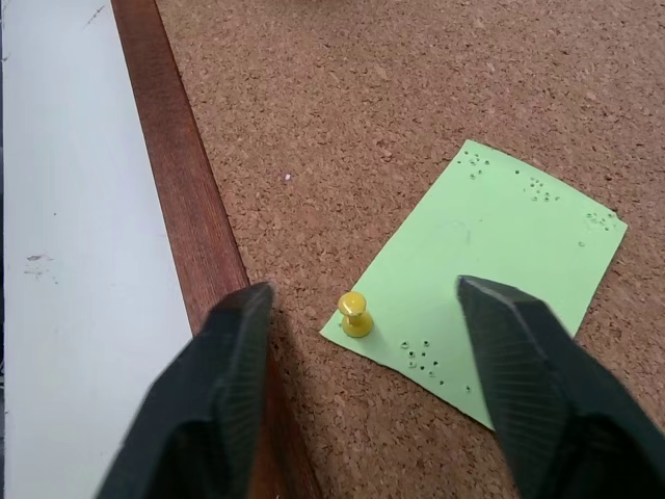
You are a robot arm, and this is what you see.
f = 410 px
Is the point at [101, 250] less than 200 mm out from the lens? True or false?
true
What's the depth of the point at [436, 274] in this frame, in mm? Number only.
113
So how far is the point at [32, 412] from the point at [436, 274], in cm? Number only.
11.7
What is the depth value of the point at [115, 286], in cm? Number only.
12.5
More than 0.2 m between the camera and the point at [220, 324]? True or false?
false
